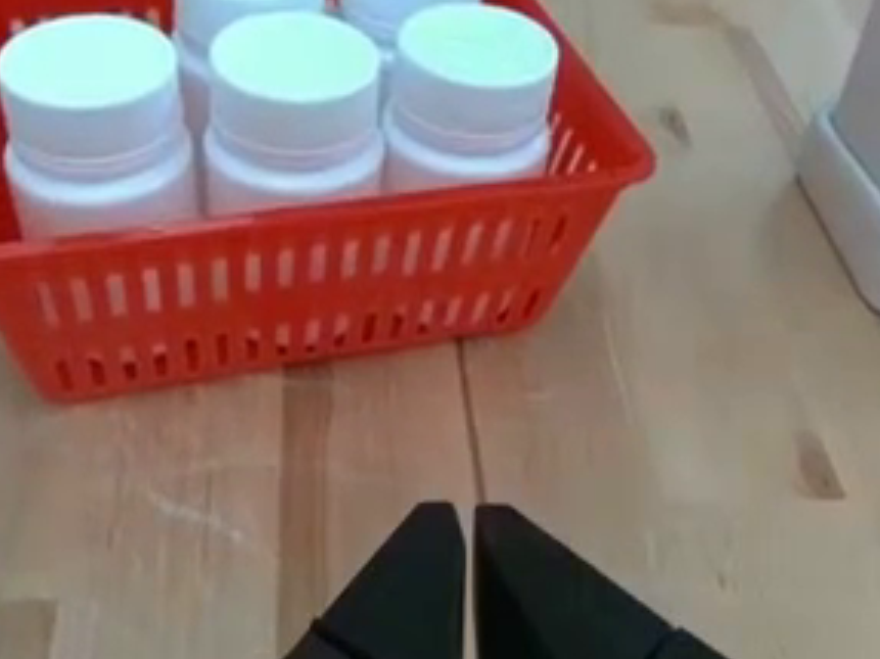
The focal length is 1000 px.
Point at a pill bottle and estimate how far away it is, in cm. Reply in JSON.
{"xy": [292, 145], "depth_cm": 20.7}
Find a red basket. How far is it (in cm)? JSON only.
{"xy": [157, 304], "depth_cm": 21.2}
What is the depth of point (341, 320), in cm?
23.6
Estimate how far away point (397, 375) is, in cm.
25.0
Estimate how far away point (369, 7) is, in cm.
24.0
